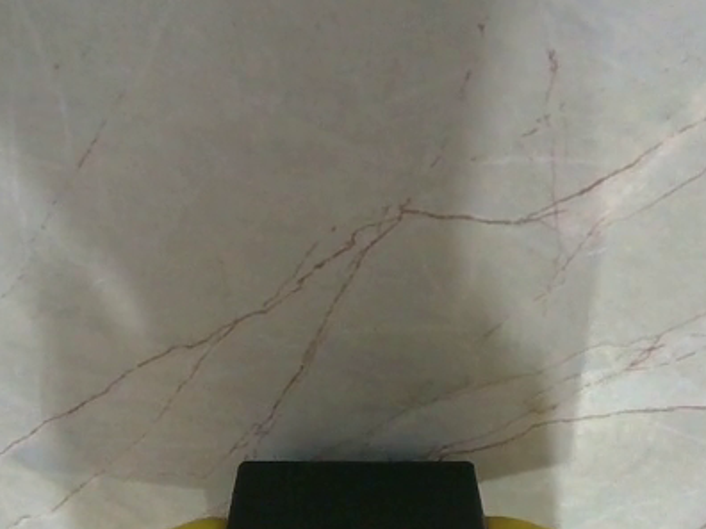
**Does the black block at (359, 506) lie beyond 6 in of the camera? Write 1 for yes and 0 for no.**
0

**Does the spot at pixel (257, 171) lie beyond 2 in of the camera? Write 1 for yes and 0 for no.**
1

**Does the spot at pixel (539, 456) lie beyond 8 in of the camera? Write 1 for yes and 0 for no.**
0

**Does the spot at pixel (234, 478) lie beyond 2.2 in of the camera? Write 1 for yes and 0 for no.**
1

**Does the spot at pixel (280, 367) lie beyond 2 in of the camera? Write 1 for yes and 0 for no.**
1

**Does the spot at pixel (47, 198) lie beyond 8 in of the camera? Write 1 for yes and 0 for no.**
0

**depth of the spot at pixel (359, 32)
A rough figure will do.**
3 in

